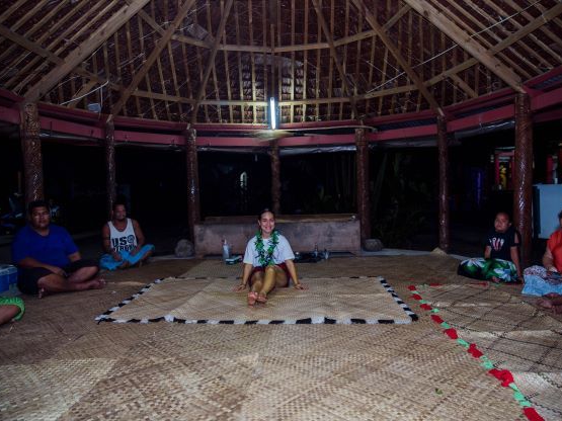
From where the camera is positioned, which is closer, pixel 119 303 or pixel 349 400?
pixel 349 400

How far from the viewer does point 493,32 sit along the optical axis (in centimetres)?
550

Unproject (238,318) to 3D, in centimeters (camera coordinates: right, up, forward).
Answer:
(-41, -104, 379)

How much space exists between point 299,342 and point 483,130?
19.0 ft

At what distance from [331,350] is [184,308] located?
5.90 ft

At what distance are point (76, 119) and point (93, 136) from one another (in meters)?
0.47

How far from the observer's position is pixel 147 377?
2.64 meters

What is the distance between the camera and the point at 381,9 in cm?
668

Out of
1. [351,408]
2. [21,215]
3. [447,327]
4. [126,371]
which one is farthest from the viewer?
[21,215]

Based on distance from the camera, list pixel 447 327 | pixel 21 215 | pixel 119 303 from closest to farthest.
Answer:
pixel 447 327, pixel 119 303, pixel 21 215

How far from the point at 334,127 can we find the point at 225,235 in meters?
3.56

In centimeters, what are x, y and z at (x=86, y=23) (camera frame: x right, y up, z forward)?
(-286, 275, 583)

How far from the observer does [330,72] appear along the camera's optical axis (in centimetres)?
816

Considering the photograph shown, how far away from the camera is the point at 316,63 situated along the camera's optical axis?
8.22 m

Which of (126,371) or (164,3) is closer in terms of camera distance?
(126,371)

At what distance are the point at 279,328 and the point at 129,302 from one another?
1.94m

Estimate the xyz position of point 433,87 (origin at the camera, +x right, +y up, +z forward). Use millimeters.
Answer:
(2972, 2390, 7500)

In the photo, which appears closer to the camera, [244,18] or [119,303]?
[119,303]

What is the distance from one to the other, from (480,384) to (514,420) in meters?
0.39

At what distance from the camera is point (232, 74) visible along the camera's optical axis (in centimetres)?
844

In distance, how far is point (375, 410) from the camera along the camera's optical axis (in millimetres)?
2184

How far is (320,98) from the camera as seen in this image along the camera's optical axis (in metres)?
8.70

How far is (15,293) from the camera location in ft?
16.9
